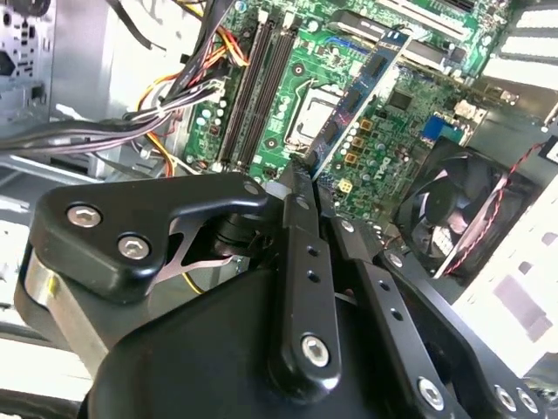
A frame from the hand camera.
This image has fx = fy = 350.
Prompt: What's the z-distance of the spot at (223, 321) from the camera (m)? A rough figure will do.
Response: Its depth is about 0.07 metres.

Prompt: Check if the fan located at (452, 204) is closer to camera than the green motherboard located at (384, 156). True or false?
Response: True

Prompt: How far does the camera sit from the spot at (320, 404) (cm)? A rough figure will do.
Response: It's 6 centimetres away.

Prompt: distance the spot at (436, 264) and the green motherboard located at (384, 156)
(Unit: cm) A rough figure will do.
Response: That's roughly 14 centimetres.

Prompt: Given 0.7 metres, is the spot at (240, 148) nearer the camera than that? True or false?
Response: True

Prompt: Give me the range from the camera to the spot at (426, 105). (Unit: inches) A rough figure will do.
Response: Roughly 13 inches from the viewpoint.

